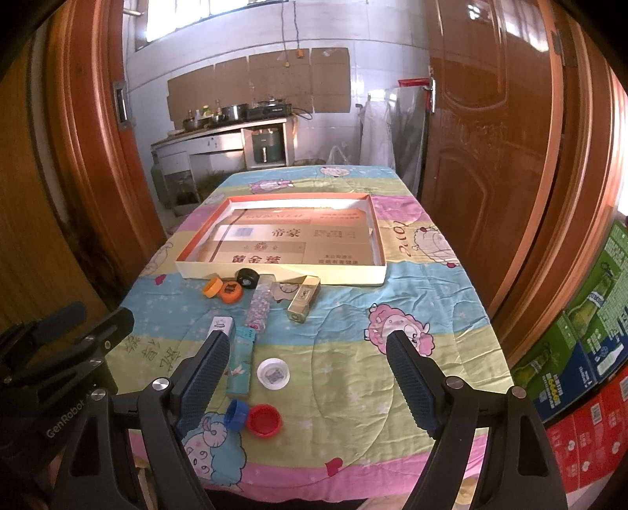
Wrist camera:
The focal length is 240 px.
how far away is point x=191, y=256 from point x=499, y=154
In meters, please.
Answer:
0.768 meters
Would you say point x=499, y=154 sits under 0.8 meters away from the camera?
Answer:
yes
Distance of point x=191, y=256 from the lens, in meters?
Answer:
0.363 meters
does point x=450, y=90 exceed 0.3 meters in distance from the camera
Answer:
yes
How far does the camera sit from point x=404, y=459, in meters?
Answer:
0.143 meters
